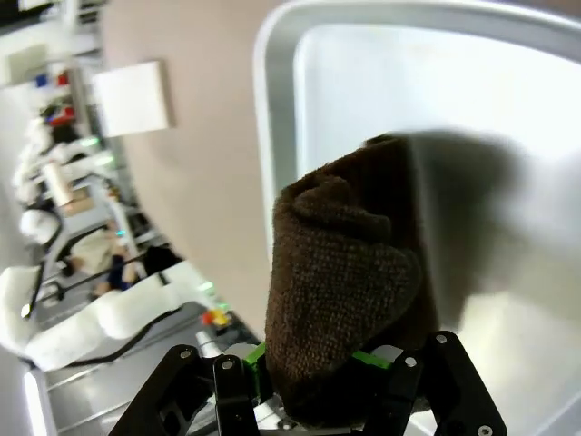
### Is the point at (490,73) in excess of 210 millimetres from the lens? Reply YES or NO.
NO

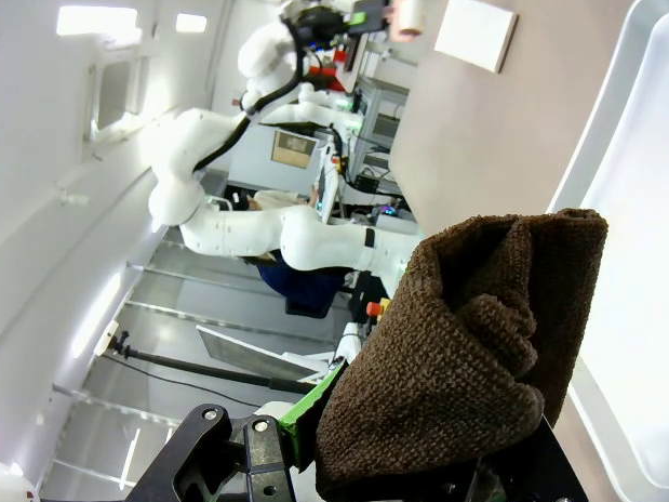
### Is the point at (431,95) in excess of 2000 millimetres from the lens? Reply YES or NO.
NO

